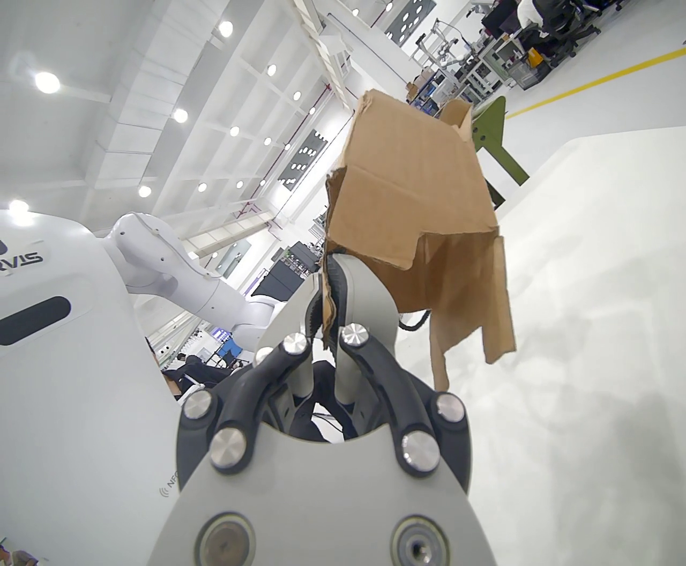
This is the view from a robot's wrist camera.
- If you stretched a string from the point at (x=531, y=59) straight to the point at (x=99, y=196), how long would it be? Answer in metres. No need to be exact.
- Approx. 6.3 m
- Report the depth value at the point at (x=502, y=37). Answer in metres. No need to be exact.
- Approx. 3.4 m
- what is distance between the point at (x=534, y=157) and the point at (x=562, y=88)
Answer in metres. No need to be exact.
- Approx. 1.2 m
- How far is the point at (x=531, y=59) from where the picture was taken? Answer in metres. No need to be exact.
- Approx. 3.1 m
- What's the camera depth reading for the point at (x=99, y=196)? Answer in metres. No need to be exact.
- Approx. 3.5 m
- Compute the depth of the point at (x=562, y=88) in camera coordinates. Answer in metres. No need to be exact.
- Approx. 2.3 m
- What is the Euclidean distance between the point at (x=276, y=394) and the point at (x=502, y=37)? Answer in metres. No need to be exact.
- Approx. 5.4 m
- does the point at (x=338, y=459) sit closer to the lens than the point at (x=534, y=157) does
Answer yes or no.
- Yes
